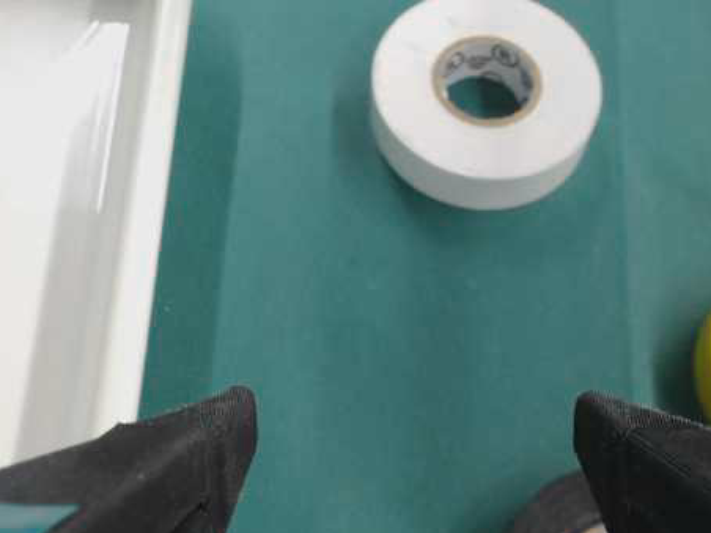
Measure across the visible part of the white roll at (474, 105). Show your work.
True span ≈ 7.4 cm
Edge pixels: (372, 105), (600, 105)
Span in the image = 600 - 372 = 228 px
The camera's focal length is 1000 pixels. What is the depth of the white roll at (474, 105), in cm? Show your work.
Distance = focal length × true span / span in the image = 1000 × 7.4 / 228 = 32.5 cm
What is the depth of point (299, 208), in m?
0.32
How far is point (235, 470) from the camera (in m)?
0.15
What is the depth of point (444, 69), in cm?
32.9
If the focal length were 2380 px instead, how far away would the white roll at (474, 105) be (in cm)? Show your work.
Distance = focal length × true span / span in the image = 2380 × 7.4 / 228 = 77.2 cm
